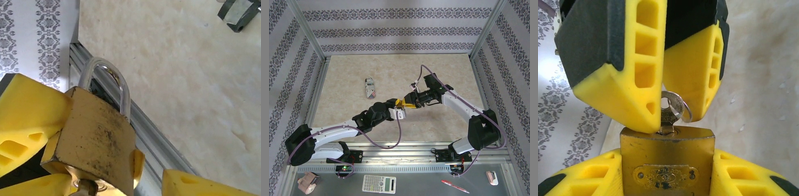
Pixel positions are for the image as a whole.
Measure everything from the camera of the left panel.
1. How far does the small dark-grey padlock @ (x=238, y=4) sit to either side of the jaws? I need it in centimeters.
right: 11.5 centimeters
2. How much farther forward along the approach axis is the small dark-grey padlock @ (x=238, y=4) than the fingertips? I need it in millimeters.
151 millimeters
